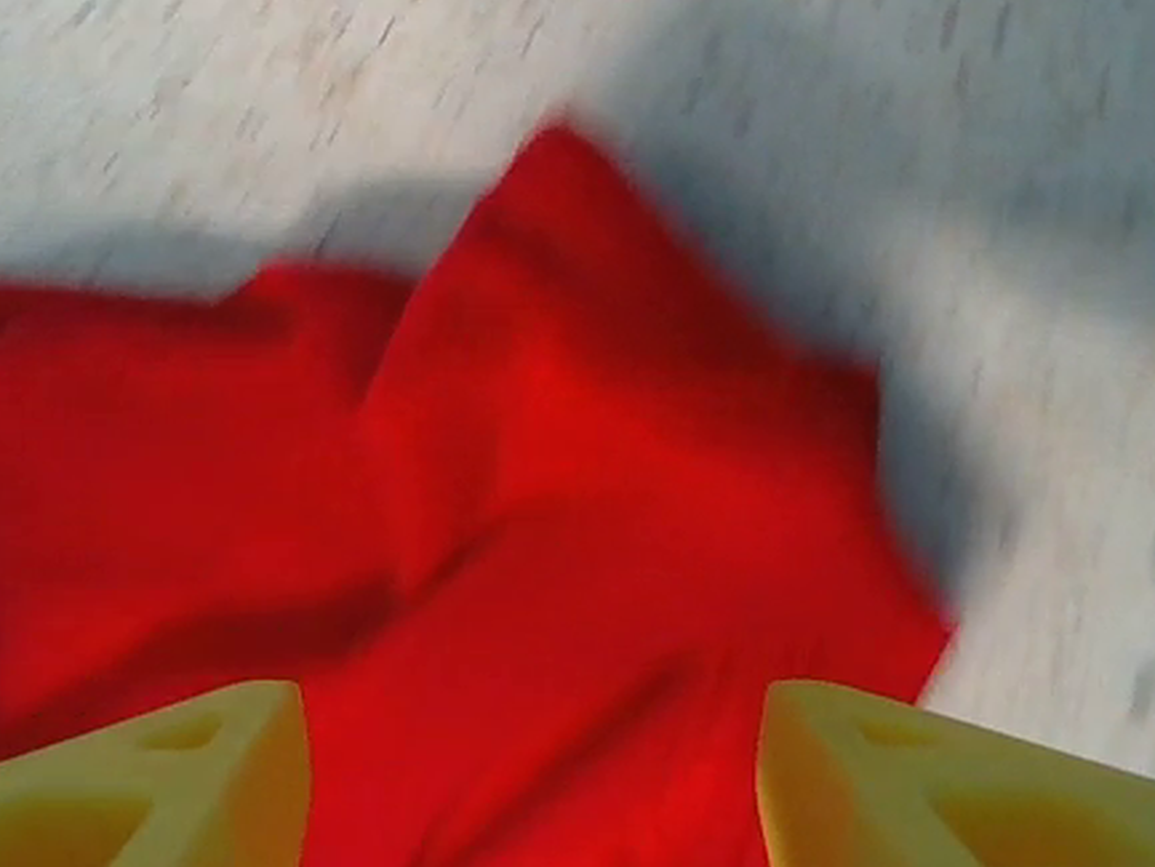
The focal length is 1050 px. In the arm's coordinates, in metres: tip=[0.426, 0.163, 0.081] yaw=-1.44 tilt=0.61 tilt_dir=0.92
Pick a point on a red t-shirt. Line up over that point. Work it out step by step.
Red t-shirt: pixel (532, 505)
Spot straight below the gripper: (719, 574)
Gap right in the picture: about -0.028 m
Gap up in the picture: about 0.008 m
Picture right, in the arm's axes = (cos(yaw), sin(yaw)) = (cos(-1.44), sin(-1.44)) = (0.130, -0.991)
Picture up, in the arm's axes = (-sin(yaw), cos(yaw)) = (0.991, 0.130)
Move = gap right * picture right + gap up * picture up = -0.028 * (0.130, -0.991) + 0.008 * (0.991, 0.130) = (0.004, 0.029) m
Goal = tip + move = (0.426, 0.163) + (0.004, 0.029) = (0.430, 0.192) m
Distance to move = sqrt(0.004^2 + 0.029^2) = 0.029 m
Lined up before the move (within 0.02 m)? 0.029 >= 0.02, so no
